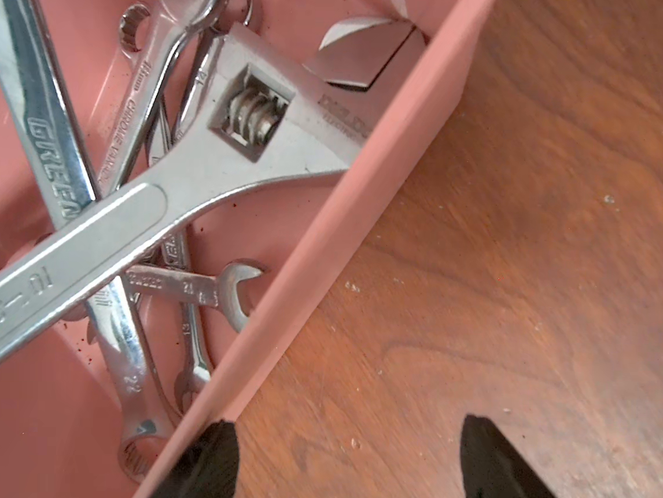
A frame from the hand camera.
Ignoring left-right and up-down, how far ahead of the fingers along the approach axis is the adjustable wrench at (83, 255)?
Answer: approximately 4.3 centimeters
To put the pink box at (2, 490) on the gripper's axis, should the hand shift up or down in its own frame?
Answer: down
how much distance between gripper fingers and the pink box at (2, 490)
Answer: approximately 15.4 centimeters
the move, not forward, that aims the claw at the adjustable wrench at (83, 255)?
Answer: 8.7 centimeters to the left / 2.5 centimeters up
